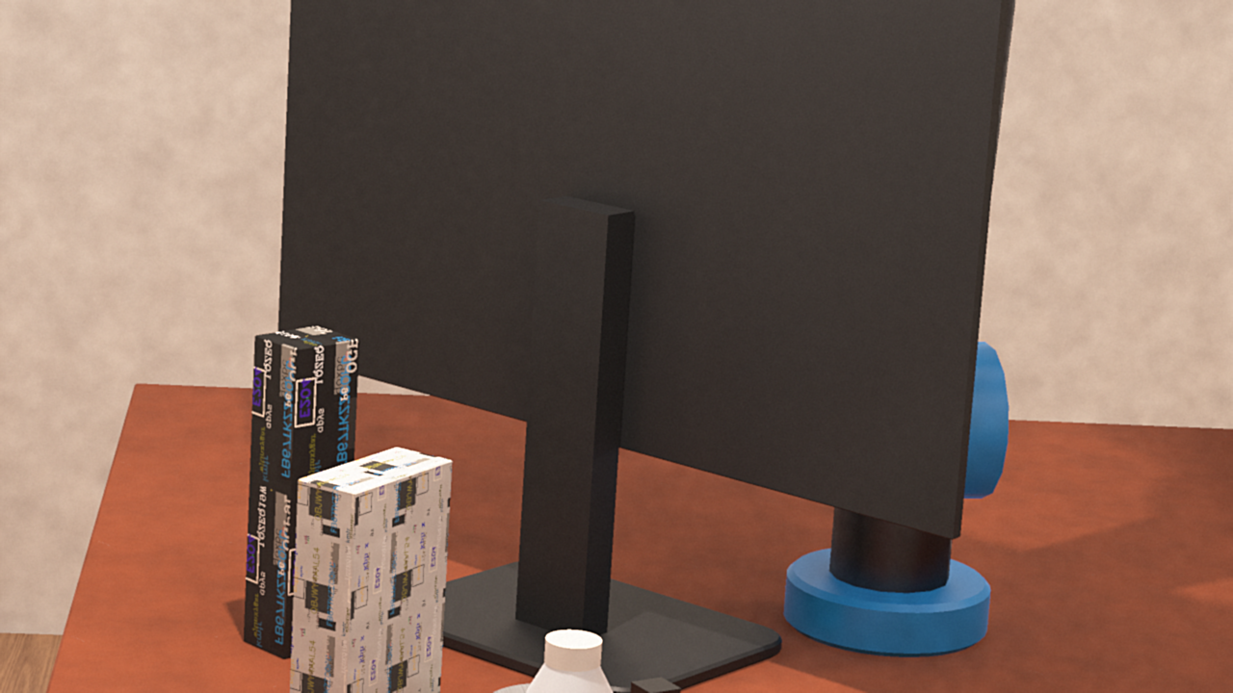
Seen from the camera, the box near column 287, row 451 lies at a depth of 6.3 ft.
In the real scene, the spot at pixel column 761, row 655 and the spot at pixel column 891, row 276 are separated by 1.0 ft, point to point.
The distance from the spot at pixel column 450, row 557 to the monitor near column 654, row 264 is 1.1 ft.
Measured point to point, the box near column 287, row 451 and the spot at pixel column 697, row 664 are 0.9 ft apart.
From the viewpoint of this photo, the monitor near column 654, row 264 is 6.4 ft away.
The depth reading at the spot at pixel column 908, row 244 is 6.0 ft.
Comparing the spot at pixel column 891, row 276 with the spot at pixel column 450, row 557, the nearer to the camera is the spot at pixel column 891, row 276.
